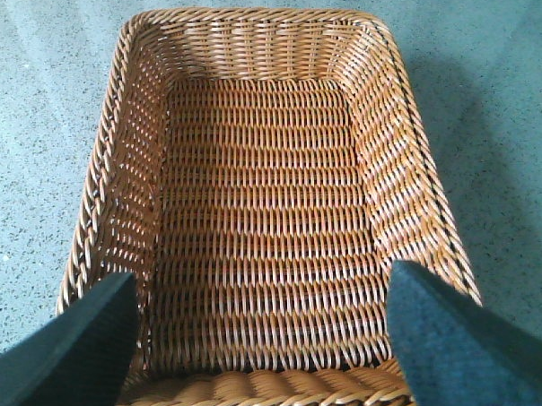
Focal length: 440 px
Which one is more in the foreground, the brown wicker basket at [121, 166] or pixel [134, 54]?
The brown wicker basket at [121, 166]
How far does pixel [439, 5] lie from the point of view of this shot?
53.6 centimeters
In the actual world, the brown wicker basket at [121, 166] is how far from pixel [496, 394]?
29.7 centimeters
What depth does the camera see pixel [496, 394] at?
7.1 centimeters
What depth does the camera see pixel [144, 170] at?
34.7 centimeters
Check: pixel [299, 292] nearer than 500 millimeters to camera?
Yes
